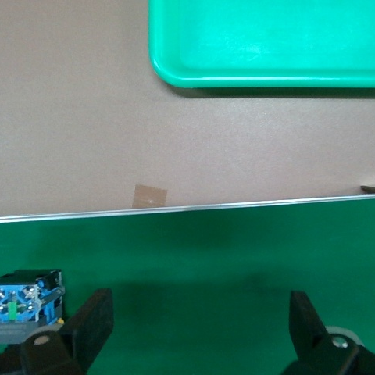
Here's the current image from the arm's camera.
how much further does the gripper need to advance to be level with the button at <19, 305>
A. 1.8 in
B. 0.9 in
Answer: B. 0.9 in
According to the camera on the gripper, do we move up or down to point at the button at <19, 305>?
A. down
B. up
Answer: A. down
Relative to the hand, does the button at <19, 305> fall on the left or right?
A. right
B. left
Answer: B. left
